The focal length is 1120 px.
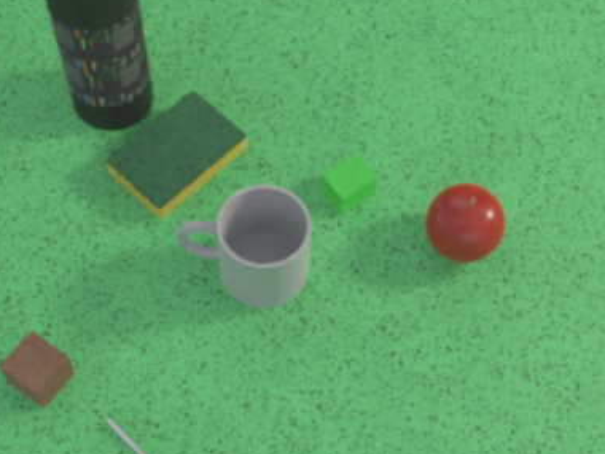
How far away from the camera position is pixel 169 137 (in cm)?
103.6

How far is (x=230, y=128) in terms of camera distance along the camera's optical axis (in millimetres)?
1043

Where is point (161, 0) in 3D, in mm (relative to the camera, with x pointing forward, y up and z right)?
(1141, 227, -141)

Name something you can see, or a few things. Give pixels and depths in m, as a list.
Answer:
- block (347,183): 1.013 m
- sponge (177,153): 1.029 m
- bottle (94,7): 0.909 m
- mug (258,239): 1.012 m

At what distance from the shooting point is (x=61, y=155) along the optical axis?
1.052m

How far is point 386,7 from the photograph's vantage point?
45.19 inches

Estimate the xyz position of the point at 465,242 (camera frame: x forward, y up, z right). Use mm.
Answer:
(963, -14, 141)

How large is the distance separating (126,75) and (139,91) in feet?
0.117

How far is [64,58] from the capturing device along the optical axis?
98.8 centimetres

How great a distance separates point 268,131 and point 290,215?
127 millimetres

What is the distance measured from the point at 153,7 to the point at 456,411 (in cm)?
50.6

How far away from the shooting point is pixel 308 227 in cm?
93.3

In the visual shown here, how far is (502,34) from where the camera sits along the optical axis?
113.7 centimetres

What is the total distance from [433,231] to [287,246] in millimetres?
133

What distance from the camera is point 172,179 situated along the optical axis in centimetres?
101.6
